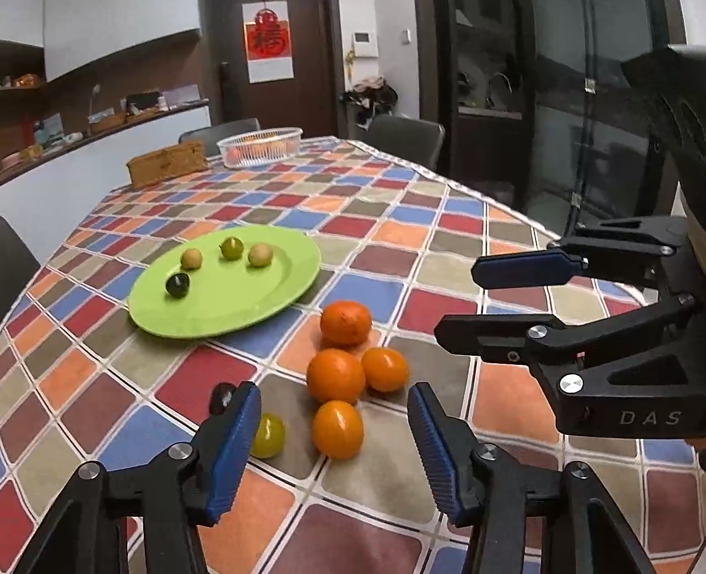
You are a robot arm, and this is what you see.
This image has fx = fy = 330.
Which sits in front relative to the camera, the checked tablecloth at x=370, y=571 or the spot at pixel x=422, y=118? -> The checked tablecloth at x=370, y=571 sits closer.
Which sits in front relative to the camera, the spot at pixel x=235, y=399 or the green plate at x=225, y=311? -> The spot at pixel x=235, y=399 sits closer.
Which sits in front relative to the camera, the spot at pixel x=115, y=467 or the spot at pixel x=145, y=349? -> The spot at pixel x=115, y=467 sits closer.
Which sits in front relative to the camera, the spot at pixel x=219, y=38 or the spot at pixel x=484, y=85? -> The spot at pixel x=219, y=38 sits closer.
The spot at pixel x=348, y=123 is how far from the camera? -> Approximately 225.2 cm.
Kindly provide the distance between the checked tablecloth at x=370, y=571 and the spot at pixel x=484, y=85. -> Somewhere around 318.9 cm.
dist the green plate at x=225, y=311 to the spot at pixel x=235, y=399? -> Roughly 21.5 cm in a straight line.
